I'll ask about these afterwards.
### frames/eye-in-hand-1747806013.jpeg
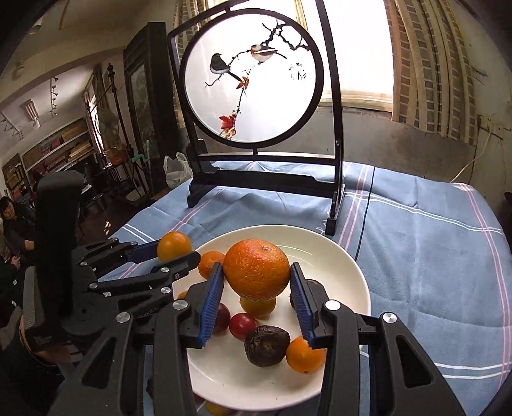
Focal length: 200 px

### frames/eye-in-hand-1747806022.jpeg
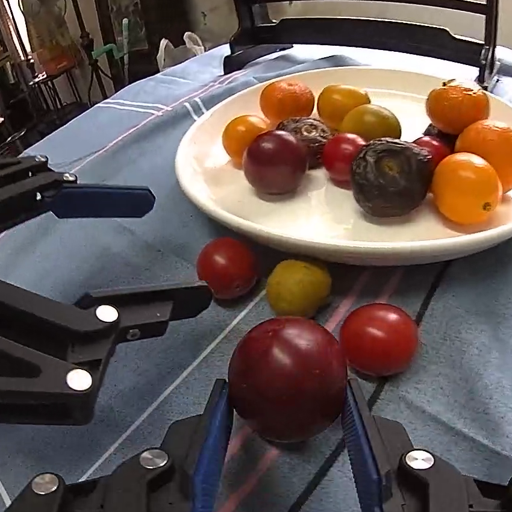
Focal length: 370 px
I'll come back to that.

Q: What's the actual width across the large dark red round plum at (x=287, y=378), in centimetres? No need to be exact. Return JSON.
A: {"answer_cm": 4}
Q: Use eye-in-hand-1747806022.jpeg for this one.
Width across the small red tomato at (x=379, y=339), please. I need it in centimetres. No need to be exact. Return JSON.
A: {"answer_cm": 3}
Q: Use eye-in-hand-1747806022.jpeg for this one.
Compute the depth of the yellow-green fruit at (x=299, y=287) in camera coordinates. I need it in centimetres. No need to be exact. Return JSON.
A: {"answer_cm": 15}
